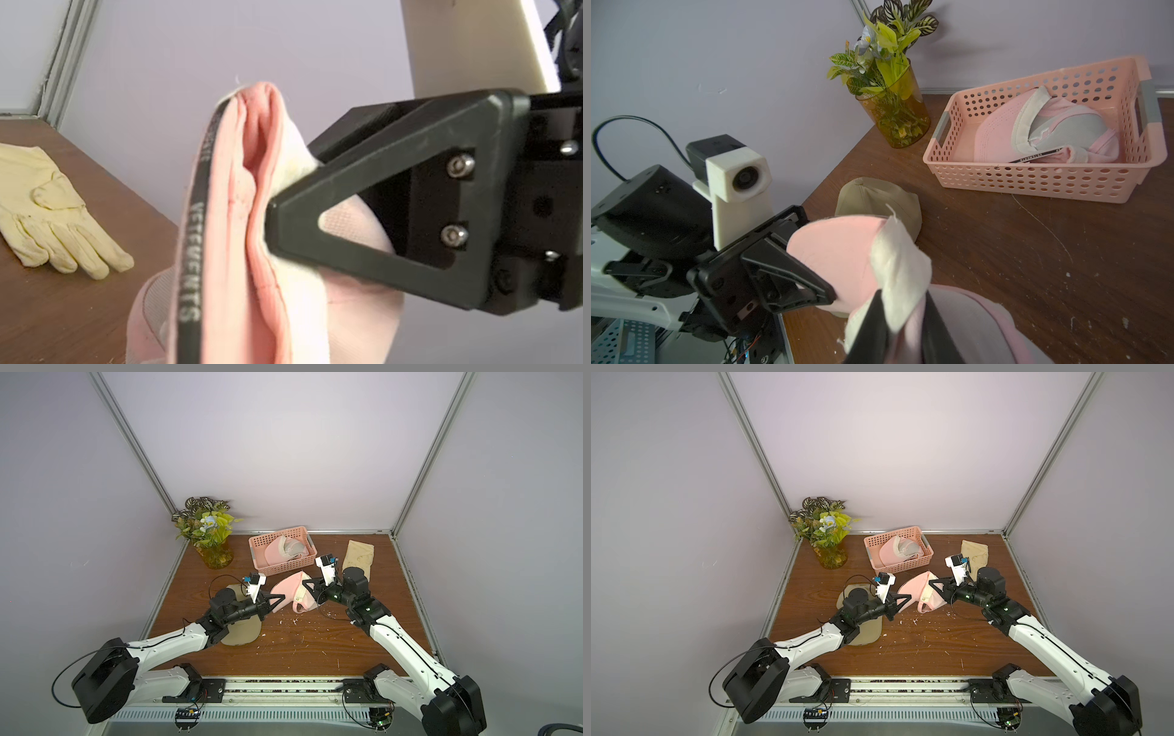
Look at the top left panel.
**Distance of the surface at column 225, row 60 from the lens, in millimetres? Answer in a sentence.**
Along the camera's viewing axis, the surface at column 225, row 60 is 685 millimetres out.

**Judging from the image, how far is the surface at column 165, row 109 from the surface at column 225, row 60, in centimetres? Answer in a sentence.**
The vector from the surface at column 165, row 109 to the surface at column 225, row 60 has a length of 11.8 centimetres.

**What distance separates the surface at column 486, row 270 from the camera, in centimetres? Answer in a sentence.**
The distance between the lens and the surface at column 486, row 270 is 16.0 centimetres.

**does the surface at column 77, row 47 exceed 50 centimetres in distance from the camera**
Yes.

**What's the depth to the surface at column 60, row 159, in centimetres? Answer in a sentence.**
The surface at column 60, row 159 is at a depth of 62.4 centimetres.

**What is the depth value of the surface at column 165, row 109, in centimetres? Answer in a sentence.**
From where the picture was taken, the surface at column 165, row 109 is about 71.2 centimetres away.

